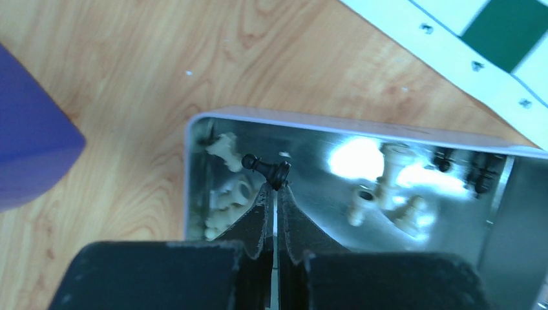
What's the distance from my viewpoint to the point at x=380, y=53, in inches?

6.5 inches

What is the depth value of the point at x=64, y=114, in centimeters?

19.1 centimeters

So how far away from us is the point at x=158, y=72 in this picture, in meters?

0.179 meters

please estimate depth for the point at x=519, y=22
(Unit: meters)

0.154 meters

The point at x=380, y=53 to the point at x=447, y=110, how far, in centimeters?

5.4 centimeters

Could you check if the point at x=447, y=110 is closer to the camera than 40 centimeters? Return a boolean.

true

